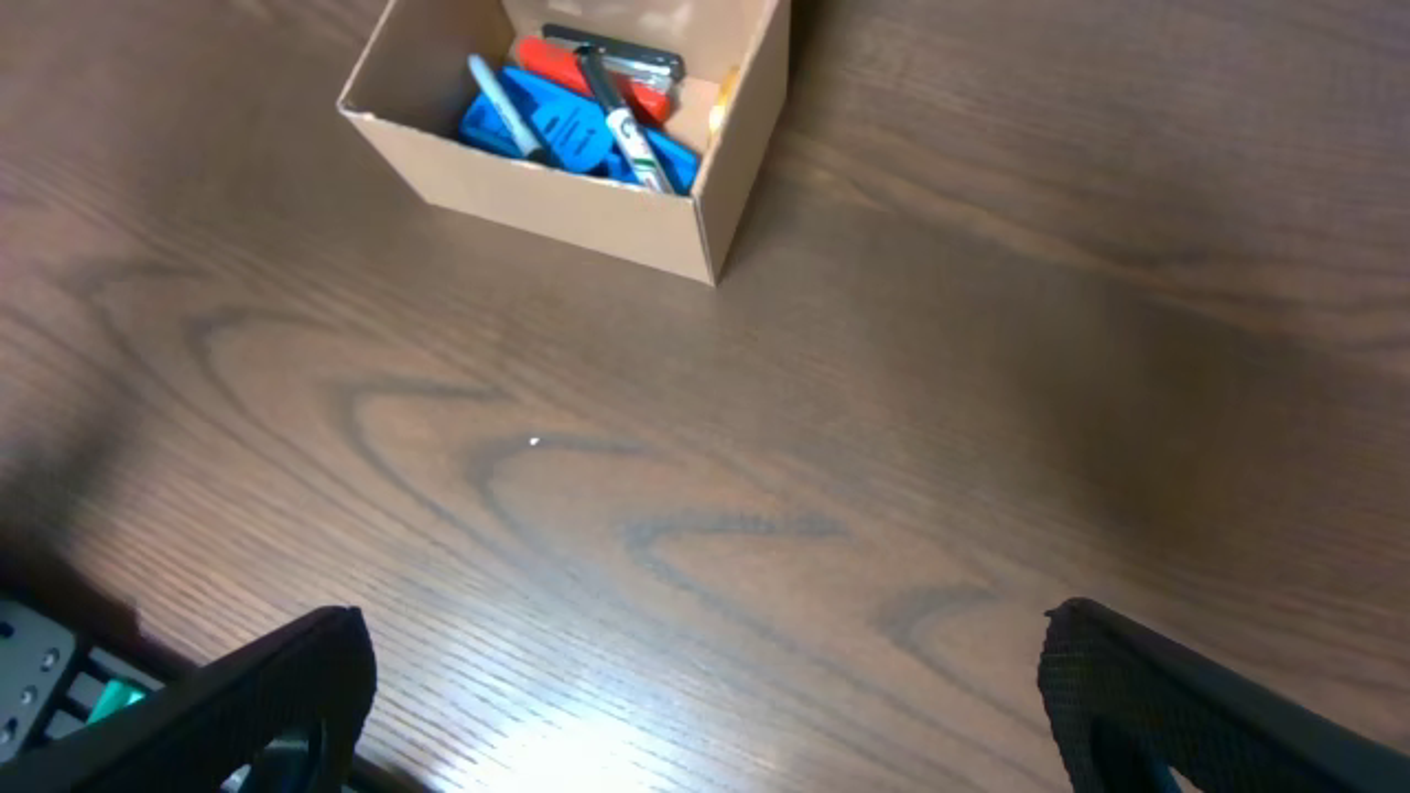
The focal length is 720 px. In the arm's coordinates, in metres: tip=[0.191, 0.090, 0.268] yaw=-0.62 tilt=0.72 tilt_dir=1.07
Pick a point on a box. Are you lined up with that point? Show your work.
Box: at (408, 91)
Where the gripper would land, going straight down: (756, 615)
Gap right in the image ~ -0.188 m
Gap up in the image ~ 0.276 m
Image right, in the arm's axes = (cos(yaw), sin(yaw)) = (cos(-0.62), sin(-0.62)) = (0.814, -0.581)
Image up, in the arm's axes = (-sin(yaw), cos(yaw)) = (0.581, 0.814)
Move = gap right * image right + gap up * image up = -0.188 * (0.814, -0.581) + 0.276 * (0.581, 0.814) = (0.007, 0.334) m
Target = tip + move = (0.191, 0.090) + (0.007, 0.334) = (0.198, 0.424) m
Length of the move = sqrt(0.007**2 + 0.334**2) = 0.334 m
Lined up (within 0.02 m)? 0.334 >= 0.02, so no
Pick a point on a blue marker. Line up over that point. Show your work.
Blue marker: at (481, 73)
Where the gripper would land, going straight down: (756, 615)
Gap right in the image ~ -0.157 m
Gap up in the image ~ 0.303 m
Image right, in the arm's axes = (cos(yaw), sin(yaw)) = (cos(-0.62), sin(-0.62)) = (0.814, -0.581)
Image up, in the arm's axes = (-sin(yaw), cos(yaw)) = (0.581, 0.814)
Move = gap right * image right + gap up * image up = -0.157 * (0.814, -0.581) + 0.303 * (0.581, 0.814) = (0.048, 0.338) m
Target = tip + move = (0.191, 0.090) + (0.048, 0.338) = (0.239, 0.428) m
Length of the move = sqrt(0.048**2 + 0.338**2) = 0.341 m
Lined up already (within 0.02 m)? 0.341 >= 0.02, so no
